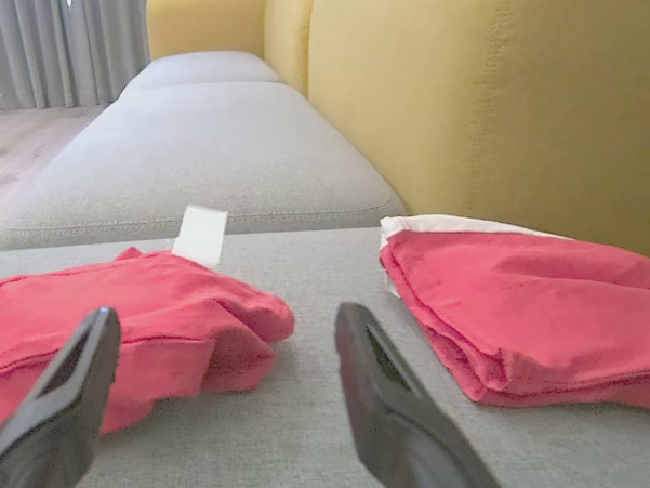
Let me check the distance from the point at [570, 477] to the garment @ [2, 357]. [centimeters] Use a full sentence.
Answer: The segment joining the point at [570, 477] and the garment @ [2, 357] has a length of 25 cm.
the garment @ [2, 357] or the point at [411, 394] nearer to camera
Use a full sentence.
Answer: Of the garment @ [2, 357] and the point at [411, 394], the camera is closer to the point at [411, 394].
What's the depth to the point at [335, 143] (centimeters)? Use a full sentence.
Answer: Looking through the camera, the point at [335, 143] is about 90 cm away.
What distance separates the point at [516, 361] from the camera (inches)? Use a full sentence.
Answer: The distance between the lens and the point at [516, 361] is 11 in.
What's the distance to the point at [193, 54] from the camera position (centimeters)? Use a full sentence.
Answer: The camera sees the point at [193, 54] at a depth of 246 cm.
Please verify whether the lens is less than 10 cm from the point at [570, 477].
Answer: no
